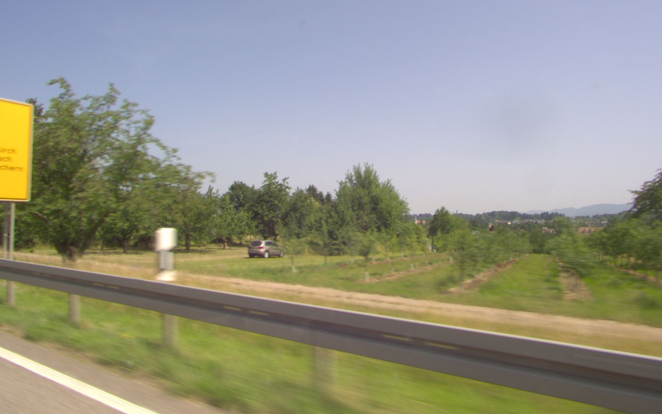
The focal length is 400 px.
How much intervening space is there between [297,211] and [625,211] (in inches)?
1500

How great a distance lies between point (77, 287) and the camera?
519cm

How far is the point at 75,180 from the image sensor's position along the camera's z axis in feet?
49.0

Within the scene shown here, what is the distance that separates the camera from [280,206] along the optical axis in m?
50.8

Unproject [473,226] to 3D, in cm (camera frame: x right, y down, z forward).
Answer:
(662, 88, 1862)

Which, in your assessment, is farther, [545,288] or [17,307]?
[545,288]

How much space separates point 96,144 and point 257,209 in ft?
116

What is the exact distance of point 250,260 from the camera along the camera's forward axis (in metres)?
33.4

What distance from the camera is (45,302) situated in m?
7.25

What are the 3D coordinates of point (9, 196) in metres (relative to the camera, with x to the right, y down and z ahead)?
(-8.69, -0.27, 11.09)

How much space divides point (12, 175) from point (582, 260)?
64.2 ft

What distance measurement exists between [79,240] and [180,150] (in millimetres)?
5016

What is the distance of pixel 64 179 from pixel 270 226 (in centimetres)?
3674

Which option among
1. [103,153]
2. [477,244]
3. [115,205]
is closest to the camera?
[115,205]

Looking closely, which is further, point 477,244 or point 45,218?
point 477,244

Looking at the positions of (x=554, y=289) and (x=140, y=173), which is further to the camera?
(x=554, y=289)

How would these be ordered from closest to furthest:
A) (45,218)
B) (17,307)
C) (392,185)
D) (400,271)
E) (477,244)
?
(17,307)
(45,218)
(477,244)
(400,271)
(392,185)

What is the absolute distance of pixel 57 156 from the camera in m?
14.5

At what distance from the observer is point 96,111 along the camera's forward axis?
15.7 metres

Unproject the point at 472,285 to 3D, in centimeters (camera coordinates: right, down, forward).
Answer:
(785, 416, 2228)

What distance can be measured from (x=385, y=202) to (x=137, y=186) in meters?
43.5

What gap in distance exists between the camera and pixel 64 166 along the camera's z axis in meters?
14.4

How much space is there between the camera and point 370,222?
49.5 meters
